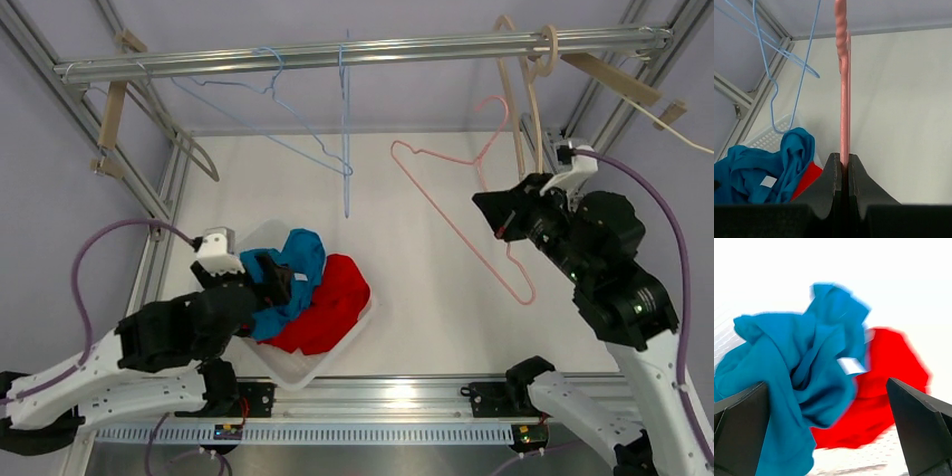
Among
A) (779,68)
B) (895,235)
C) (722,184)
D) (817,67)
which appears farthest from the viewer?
(779,68)

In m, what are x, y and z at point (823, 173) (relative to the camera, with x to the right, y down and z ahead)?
(-0.004, 0.024, 0.111)

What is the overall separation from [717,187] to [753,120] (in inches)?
19.17

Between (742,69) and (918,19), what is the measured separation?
2.013 ft

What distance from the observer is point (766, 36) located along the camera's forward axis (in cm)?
99.8

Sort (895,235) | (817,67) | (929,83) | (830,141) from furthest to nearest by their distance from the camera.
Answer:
(817,67)
(830,141)
(929,83)
(895,235)

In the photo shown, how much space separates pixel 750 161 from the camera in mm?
493

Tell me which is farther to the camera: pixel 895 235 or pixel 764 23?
pixel 764 23

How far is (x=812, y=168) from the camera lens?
0.48 metres

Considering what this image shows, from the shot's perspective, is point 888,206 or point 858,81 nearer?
point 888,206

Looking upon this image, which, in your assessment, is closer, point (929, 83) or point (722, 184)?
point (722, 184)

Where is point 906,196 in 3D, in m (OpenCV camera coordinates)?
(0.151, 0.159, 0.504)

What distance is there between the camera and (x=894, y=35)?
758 mm

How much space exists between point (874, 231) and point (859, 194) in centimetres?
5.4

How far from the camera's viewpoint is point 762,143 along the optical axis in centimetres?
67.9

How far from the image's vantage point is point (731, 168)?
47.7 cm

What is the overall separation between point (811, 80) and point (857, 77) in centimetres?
17.5

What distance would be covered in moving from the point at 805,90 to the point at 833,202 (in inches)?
30.13

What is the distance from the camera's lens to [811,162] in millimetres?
500

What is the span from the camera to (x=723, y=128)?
0.88 m

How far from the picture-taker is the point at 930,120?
562mm

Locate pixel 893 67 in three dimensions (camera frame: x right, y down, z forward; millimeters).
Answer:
(169, -142, 694)

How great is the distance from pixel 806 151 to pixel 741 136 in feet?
1.36
